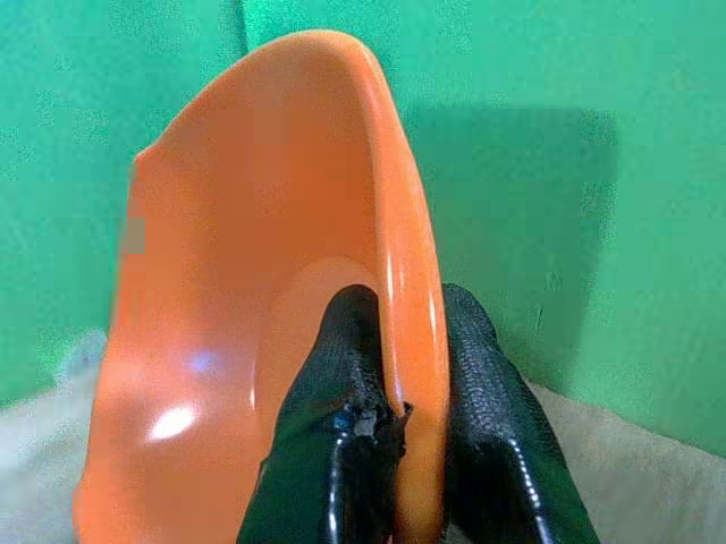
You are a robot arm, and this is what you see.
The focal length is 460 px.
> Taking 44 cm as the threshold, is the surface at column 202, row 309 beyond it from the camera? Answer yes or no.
no
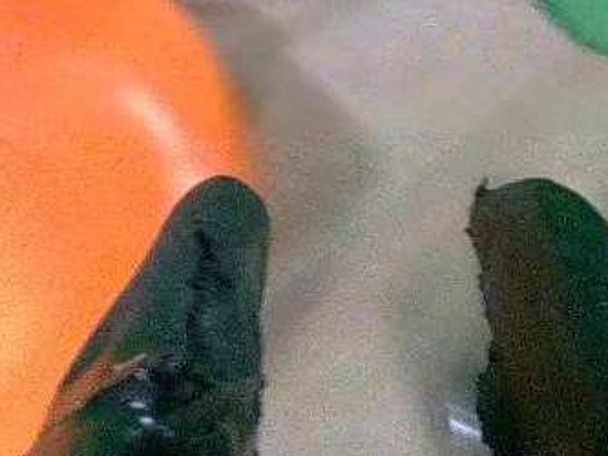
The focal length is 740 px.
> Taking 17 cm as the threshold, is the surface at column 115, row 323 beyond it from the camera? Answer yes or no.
no
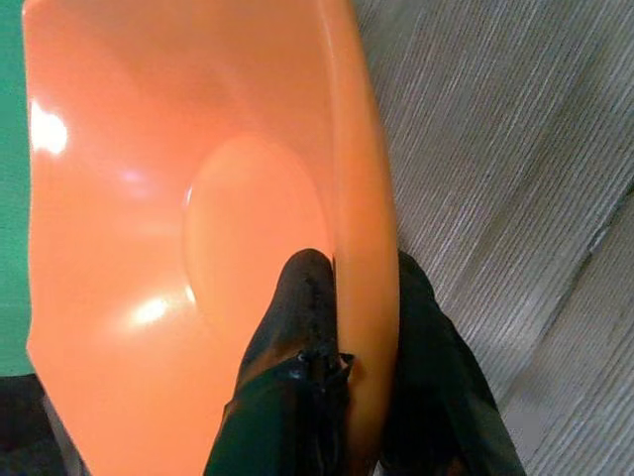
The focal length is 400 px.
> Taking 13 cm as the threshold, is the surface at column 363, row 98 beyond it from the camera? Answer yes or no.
no
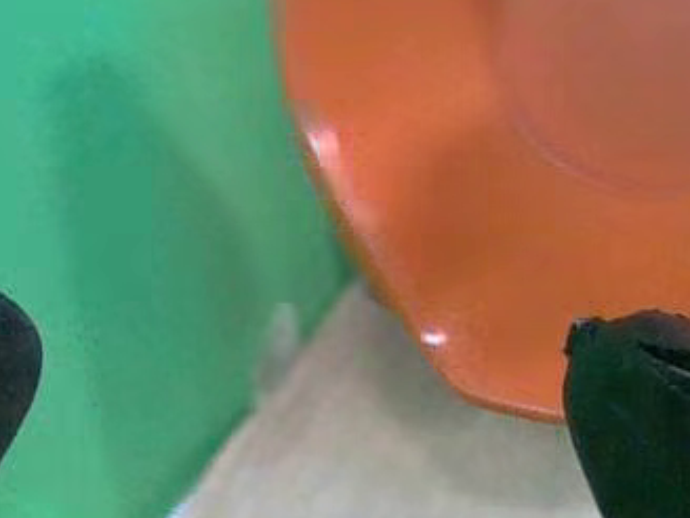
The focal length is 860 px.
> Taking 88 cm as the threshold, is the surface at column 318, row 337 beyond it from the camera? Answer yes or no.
no
